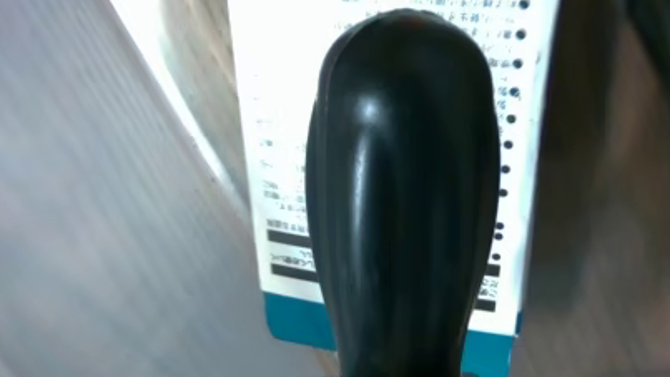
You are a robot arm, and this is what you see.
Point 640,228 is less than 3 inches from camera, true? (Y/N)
N
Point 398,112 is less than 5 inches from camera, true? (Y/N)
Y
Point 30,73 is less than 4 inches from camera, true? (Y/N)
N
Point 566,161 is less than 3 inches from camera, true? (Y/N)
N
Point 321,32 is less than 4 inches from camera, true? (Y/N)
N
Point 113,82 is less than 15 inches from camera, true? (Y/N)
Y
